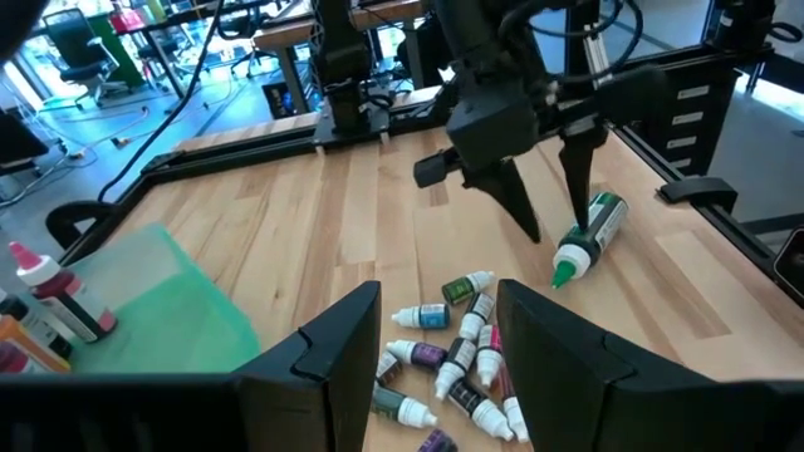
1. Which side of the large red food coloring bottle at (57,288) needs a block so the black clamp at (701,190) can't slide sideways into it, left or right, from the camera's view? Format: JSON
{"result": "right"}
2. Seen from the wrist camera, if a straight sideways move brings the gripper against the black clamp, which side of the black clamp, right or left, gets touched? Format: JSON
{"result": "left"}
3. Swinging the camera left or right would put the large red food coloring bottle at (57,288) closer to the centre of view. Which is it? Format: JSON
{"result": "left"}
